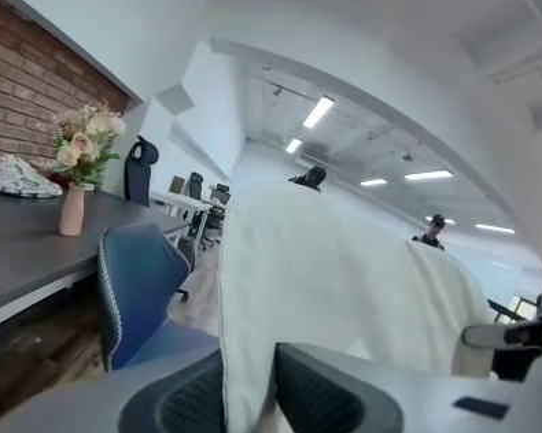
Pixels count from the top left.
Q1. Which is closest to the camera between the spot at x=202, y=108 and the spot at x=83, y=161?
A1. the spot at x=83, y=161

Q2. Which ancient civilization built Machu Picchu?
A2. The Inca

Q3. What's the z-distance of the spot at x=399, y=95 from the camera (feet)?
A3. around 5.0 feet

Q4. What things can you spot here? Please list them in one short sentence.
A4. I can see a pale cloth, gripper fingers, chairs, tables, a vase of flowers, a brick wall, ceiling lights and people.

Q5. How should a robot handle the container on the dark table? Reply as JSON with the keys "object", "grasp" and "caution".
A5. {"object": "pink vase with flowers", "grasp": "hold the body of the vase gently from the sides and keep it upright", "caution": "avoid crushing the blooms or tipping it over"}

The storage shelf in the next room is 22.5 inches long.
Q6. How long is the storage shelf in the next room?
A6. The storage shelf in the next room is 22.5 inches long.

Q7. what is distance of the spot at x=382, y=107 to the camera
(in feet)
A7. around 5.3 feet

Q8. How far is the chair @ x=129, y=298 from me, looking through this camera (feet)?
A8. around 1.5 feet

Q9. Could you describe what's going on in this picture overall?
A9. A pale cloth hangs in front of the camera in a bright office-like room, with the dark fingers of a gripper at the bottom edge. To the left are a blue chair and a dark table with a vase of flowers, near a brick wall. Two people in dark clothing or headwear can be partly seen beyond the cloth, under rows of ceiling lights.

